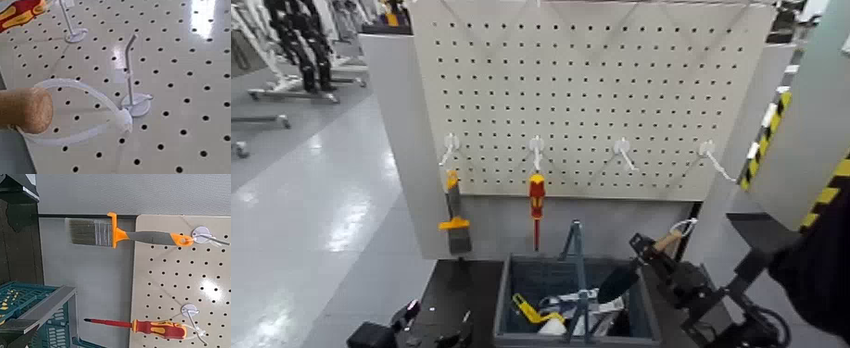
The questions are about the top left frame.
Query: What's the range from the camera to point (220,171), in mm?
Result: Estimated at 229 mm.
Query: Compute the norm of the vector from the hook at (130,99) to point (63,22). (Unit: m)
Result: I'd say 0.230 m.
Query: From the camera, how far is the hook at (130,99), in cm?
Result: Somewhere near 27.7 cm.
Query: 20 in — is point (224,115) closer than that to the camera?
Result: yes
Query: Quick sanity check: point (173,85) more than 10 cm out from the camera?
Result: yes
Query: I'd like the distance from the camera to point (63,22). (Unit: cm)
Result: Maybe 43.3 cm.
